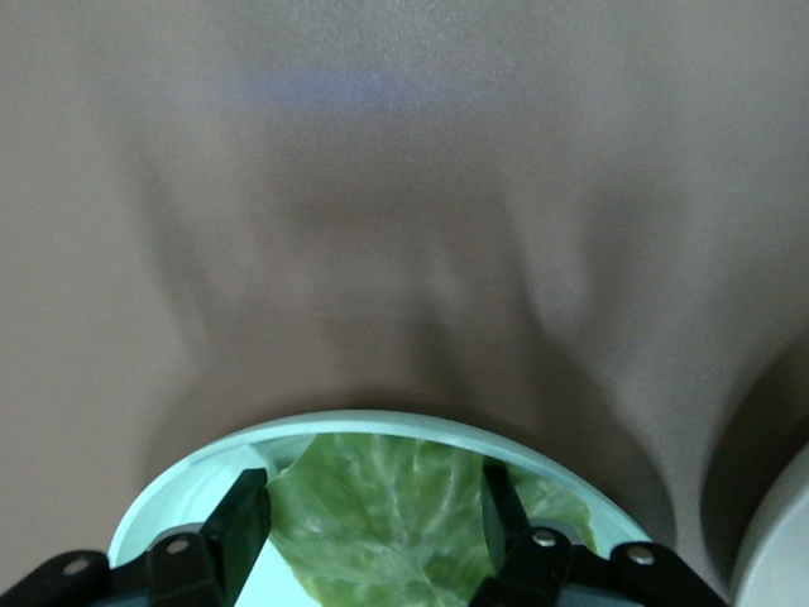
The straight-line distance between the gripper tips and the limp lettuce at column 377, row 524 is 0.8 in.
